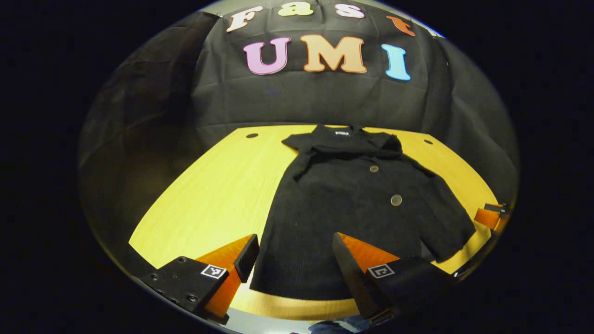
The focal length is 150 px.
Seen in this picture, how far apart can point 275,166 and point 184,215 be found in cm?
24.2

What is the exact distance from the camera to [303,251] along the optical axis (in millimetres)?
161

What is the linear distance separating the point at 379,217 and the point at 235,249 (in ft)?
0.661

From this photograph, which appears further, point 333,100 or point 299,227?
point 333,100

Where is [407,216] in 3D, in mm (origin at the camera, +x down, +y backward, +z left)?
(89, -177, -180)

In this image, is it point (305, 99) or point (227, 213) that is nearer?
point (227, 213)

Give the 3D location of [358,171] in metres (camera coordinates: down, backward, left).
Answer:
(0.008, -0.292, -0.130)

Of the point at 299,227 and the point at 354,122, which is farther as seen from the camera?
the point at 354,122

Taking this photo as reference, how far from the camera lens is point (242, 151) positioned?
433 mm

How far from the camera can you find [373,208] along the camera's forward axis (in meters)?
0.207

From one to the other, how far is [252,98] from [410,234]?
3.093 feet

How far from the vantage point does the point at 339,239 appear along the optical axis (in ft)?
0.393

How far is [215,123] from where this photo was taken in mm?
828

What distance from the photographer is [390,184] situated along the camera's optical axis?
0.808ft

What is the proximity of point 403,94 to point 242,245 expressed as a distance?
2.950 feet

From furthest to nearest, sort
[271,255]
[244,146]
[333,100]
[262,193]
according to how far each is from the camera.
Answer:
[333,100] → [244,146] → [262,193] → [271,255]

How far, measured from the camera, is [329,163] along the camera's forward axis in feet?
1.075

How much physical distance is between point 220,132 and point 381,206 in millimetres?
990

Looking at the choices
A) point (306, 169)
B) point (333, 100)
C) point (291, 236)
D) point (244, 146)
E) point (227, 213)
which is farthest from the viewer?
point (333, 100)

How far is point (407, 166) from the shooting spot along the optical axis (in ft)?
0.967

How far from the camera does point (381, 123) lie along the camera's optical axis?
66.7cm

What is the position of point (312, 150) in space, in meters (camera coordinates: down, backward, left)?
(-0.046, -0.327, -0.035)

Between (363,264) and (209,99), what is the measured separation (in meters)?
1.088
